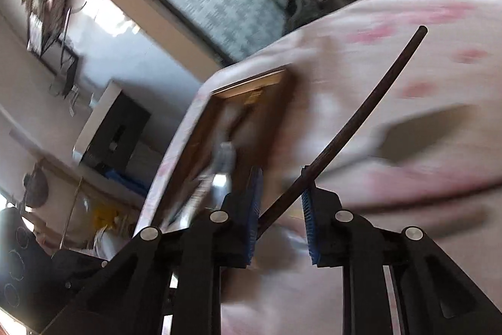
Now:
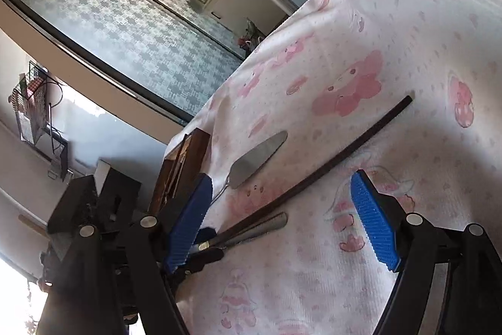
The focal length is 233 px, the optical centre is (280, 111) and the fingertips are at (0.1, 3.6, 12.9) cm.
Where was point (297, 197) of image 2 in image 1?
out of view
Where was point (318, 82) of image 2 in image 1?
out of view
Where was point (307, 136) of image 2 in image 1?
out of view
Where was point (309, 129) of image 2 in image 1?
out of view
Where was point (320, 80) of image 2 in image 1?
out of view
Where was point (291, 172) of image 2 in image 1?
[491, 157]
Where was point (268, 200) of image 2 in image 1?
[456, 186]
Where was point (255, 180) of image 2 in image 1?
[426, 155]
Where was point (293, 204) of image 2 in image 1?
[497, 196]
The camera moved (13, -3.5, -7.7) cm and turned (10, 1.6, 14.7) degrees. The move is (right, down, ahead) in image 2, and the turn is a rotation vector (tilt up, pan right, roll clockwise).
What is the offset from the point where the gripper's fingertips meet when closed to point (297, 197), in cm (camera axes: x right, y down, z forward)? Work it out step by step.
Same point in image 1: out of view, so can't triangulate
Depth by eye ≈ 15.9 cm
Right of the camera ≈ 1.2 cm
Down from the camera ≈ 6.1 cm
From the fingertips = (right, down, depth) - fingertips = (1.2, 6.1, 15.9) - (0.1, 3.6, 12.9) = (1.1, 2.5, 3.0) cm
Is that point where the fingertips would close? no
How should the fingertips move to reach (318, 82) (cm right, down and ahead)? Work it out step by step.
Same point in image 1: out of view, so can't triangulate
Depth by eye ≈ 21.2 cm
Right of the camera = (x - centre x) × depth / focal length = (318 - 280) × 21.2 / 233 = 3.5 cm
Down from the camera = (y - centre y) × depth / focal length = (82 - 111) × 21.2 / 233 = -2.6 cm
From the fingertips = (right, down, depth) - fingertips = (3.5, -2.6, 21.2) - (0.1, 3.6, 12.9) = (3.4, -6.2, 8.3) cm
Is that point where the fingertips would close? no
